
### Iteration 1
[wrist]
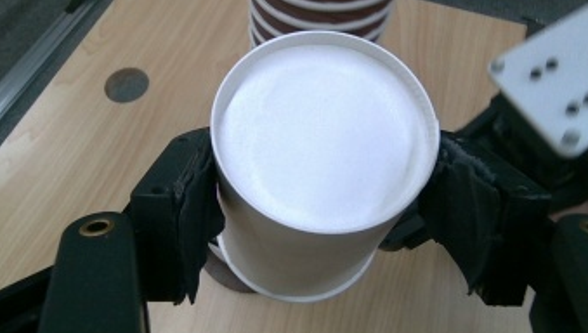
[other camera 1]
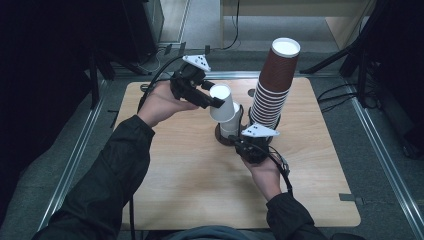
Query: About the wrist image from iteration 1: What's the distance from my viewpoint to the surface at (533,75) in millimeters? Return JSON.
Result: {"result_mm": 168}

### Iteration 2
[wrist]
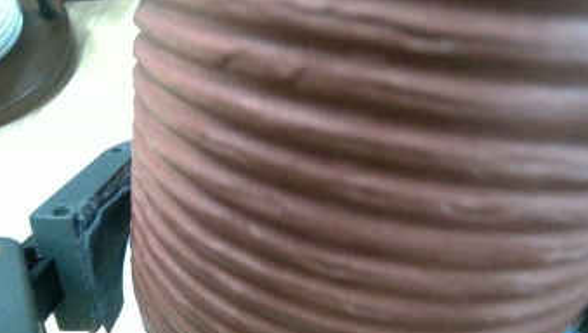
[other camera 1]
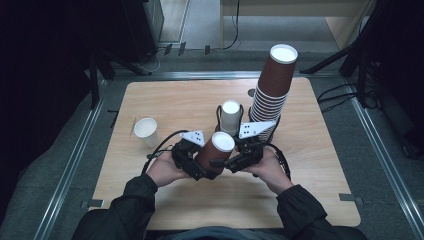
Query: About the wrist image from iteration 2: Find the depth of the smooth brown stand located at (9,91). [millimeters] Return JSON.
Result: {"result_mm": 167}
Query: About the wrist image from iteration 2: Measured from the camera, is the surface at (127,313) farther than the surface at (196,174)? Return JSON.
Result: {"result": true}
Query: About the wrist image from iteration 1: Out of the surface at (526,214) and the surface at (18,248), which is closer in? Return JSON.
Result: {"result": "surface at (526,214)"}
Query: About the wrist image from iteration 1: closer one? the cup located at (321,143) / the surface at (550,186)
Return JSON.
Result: {"result": "cup located at (321,143)"}
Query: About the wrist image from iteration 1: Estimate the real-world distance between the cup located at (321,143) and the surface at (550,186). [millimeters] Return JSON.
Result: {"result_mm": 157}
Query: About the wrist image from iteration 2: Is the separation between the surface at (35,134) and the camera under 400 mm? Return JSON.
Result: {"result": true}
